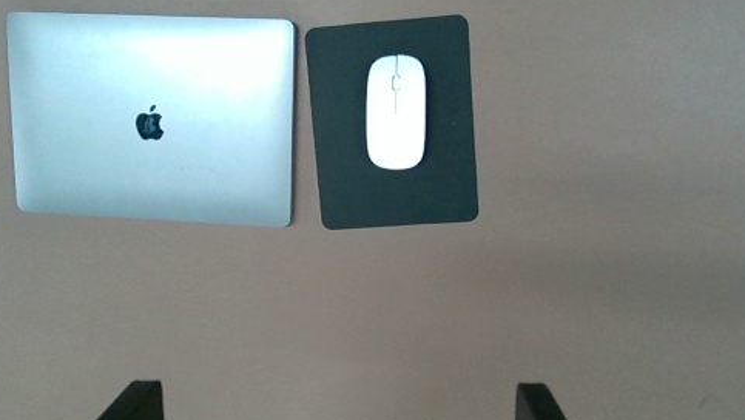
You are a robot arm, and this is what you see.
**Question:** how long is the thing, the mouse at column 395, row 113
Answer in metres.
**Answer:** ~0.112 m

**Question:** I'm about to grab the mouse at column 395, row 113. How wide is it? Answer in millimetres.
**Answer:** ~58 mm

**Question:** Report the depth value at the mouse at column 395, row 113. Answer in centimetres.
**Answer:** ~59.5 cm

